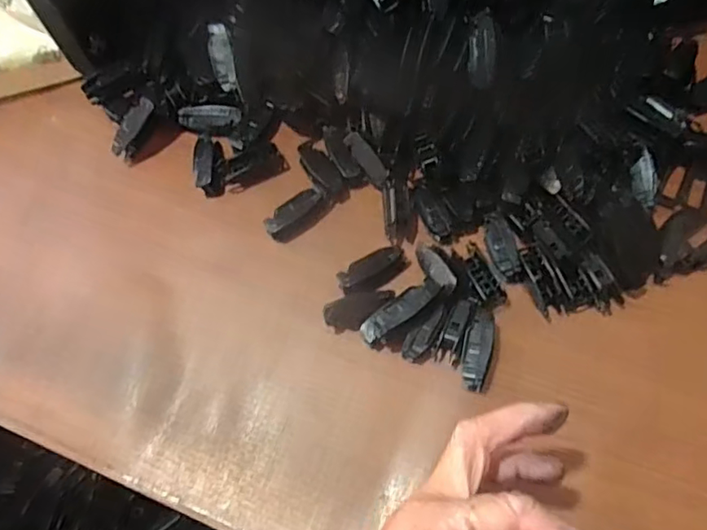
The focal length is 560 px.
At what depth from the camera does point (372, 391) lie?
35.9cm

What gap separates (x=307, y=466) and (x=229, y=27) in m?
0.320

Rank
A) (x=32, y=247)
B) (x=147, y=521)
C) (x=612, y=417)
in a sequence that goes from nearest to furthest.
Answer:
1. (x=612, y=417)
2. (x=32, y=247)
3. (x=147, y=521)

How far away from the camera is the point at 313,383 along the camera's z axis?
0.362 m

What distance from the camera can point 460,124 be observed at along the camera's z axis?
0.386m

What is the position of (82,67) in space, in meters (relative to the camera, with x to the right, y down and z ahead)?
(-0.211, -0.155, 0.450)

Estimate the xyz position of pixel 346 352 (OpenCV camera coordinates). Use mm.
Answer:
(-4, 57, 370)

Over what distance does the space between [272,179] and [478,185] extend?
0.508 feet

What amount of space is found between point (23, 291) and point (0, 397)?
0.239 feet

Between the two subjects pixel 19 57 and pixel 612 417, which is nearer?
pixel 612 417

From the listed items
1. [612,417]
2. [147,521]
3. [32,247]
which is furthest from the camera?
[147,521]

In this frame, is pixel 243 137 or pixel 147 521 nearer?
pixel 243 137

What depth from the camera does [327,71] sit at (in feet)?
1.349

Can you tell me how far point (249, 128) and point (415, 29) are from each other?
5.61 inches

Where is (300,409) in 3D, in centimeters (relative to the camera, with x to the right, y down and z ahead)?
(-3.3, 9.1, 35.5)

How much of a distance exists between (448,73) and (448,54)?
0.045 ft

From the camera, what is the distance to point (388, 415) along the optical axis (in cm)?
35.1

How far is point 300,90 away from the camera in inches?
16.39

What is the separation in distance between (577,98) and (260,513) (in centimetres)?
34.1

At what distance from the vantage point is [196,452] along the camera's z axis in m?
0.349

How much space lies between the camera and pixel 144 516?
0.732 m

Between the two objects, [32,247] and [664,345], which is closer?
[664,345]

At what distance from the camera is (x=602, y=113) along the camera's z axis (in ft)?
1.281
